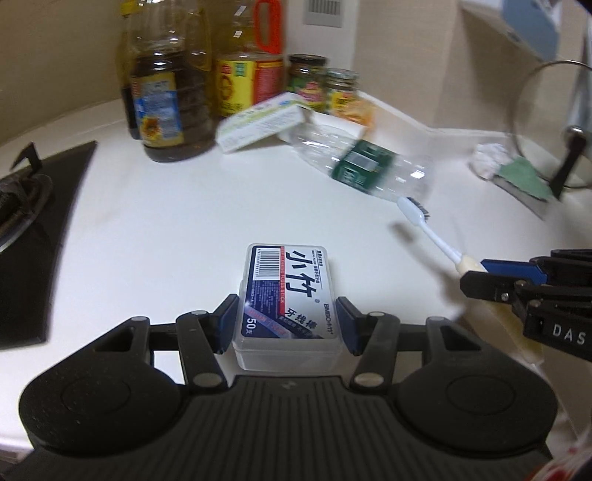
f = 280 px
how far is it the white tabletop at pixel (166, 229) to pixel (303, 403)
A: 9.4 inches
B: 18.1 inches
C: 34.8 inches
A: 9.4 inches
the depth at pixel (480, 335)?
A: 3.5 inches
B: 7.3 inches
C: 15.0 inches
B: 7.3 inches
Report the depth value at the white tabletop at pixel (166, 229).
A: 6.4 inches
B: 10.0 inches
B: 10.0 inches
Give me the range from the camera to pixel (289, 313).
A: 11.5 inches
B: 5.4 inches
B: 5.4 inches
